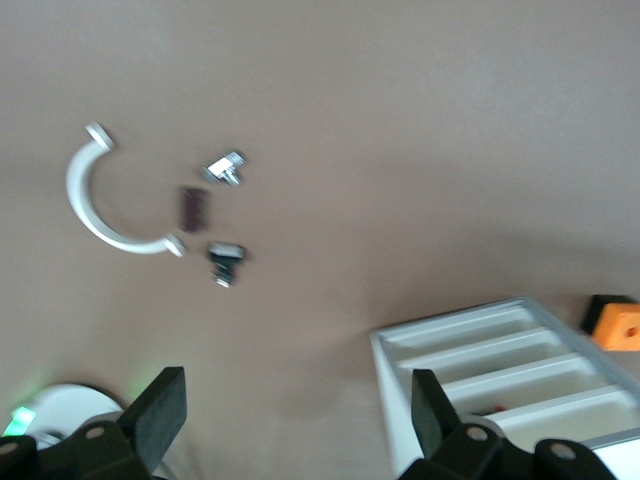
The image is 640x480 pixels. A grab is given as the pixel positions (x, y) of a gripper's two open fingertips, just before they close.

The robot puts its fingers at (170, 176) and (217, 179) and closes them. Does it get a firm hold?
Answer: No

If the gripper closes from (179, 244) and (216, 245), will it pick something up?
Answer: No

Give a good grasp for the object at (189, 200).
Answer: [[178, 207], [212, 211]]

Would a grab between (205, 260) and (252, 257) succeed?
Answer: Yes

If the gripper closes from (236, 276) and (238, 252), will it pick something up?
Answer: No

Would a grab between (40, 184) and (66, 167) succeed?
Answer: No

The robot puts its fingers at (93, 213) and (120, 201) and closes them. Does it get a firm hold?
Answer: No

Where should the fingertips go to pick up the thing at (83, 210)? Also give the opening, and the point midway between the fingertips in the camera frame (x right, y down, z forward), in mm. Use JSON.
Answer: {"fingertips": [[79, 224], [106, 212]], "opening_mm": 44, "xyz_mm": [-329, -37, 549]}

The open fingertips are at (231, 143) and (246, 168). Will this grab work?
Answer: Yes

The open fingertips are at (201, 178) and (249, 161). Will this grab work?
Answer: Yes

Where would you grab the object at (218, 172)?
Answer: [[215, 152], [239, 190]]

